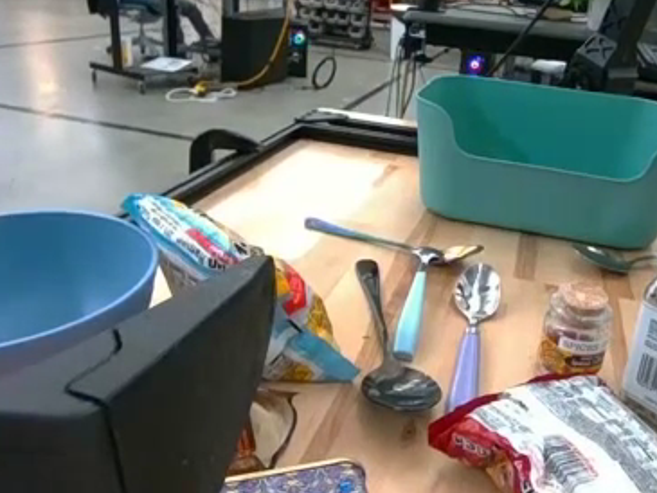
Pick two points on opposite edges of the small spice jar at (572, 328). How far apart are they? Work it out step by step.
Physical size ≈ 4.0 cm
Opposite edges: (543, 324), (609, 334)
Size in pixels = √((609 − 543)² + (334 − 324)²) = 67 px
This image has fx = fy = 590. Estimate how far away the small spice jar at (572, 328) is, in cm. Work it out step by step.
Depth = focal length × physical size ÷ size in pixels = 590 × 4.0 ÷ 67 = 35.2 cm
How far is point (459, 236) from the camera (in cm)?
55.5
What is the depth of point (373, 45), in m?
5.442
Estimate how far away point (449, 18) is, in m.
1.301
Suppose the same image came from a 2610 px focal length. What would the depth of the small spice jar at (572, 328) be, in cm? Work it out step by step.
Depth = focal length × physical size ÷ size in pixels = 2610 × 4.0 ÷ 67 = 155.8 cm
